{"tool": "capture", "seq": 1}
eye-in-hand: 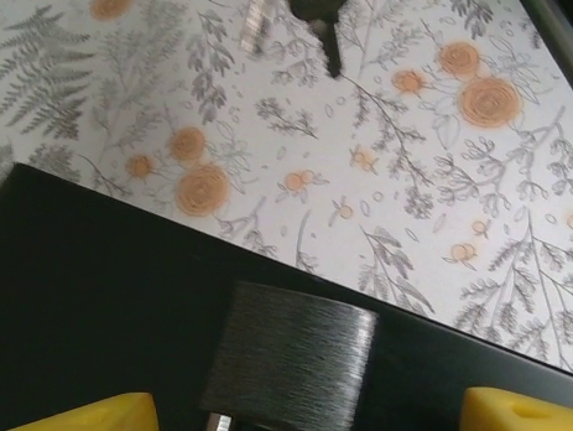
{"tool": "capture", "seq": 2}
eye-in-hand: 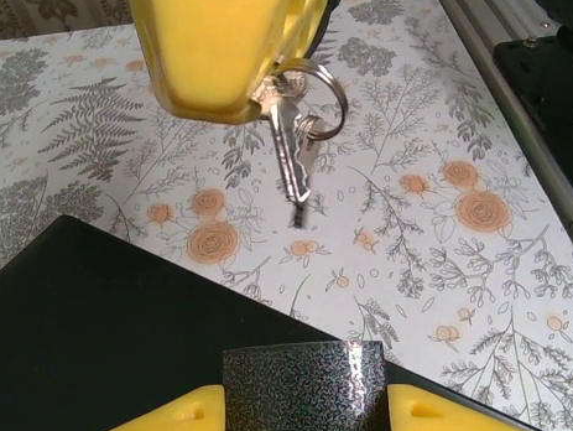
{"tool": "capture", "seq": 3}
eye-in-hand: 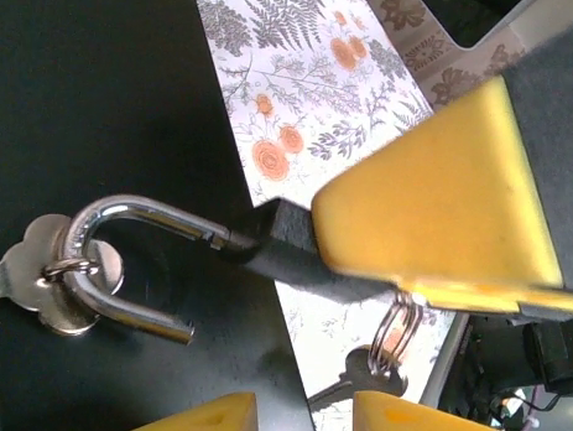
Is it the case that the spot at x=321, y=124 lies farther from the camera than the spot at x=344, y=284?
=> yes
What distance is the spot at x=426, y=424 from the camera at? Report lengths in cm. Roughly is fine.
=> 7
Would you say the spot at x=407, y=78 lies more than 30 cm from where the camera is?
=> yes
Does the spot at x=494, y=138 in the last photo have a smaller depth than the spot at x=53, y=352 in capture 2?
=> yes
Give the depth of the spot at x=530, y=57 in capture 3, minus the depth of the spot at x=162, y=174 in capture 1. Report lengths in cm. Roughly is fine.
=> -28
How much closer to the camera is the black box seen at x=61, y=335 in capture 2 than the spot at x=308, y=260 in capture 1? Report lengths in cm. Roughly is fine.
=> 17
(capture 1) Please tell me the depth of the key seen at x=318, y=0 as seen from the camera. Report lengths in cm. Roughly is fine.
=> 12
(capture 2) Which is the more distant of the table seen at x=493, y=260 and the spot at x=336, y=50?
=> spot at x=336, y=50
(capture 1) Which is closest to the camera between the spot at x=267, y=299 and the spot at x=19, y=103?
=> spot at x=267, y=299
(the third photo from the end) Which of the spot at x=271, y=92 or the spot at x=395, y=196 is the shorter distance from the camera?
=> spot at x=395, y=196
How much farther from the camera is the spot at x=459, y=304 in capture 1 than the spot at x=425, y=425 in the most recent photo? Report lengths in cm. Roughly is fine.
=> 20
